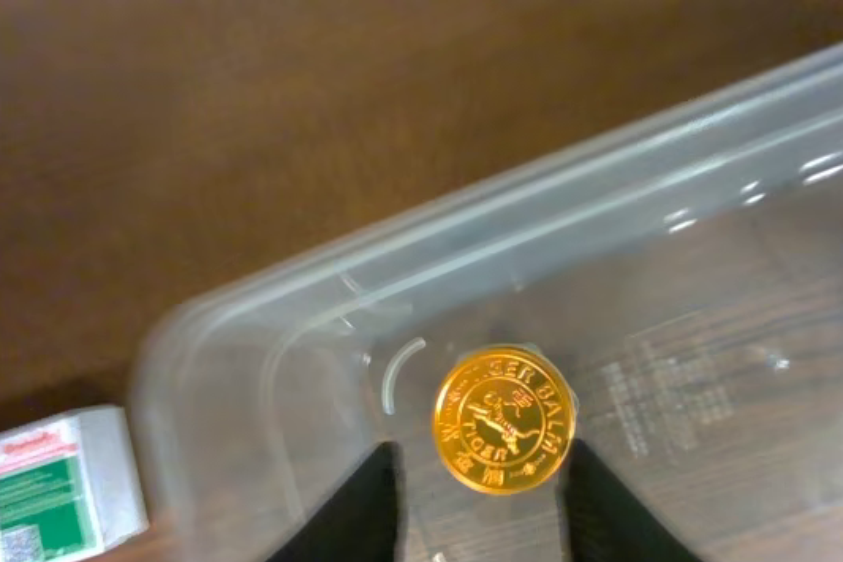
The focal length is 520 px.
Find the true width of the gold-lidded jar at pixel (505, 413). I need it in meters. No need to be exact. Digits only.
0.04

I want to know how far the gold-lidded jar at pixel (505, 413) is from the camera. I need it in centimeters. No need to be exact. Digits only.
13

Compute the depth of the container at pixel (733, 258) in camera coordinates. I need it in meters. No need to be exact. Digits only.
0.20

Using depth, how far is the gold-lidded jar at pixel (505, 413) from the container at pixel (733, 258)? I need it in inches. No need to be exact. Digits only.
5

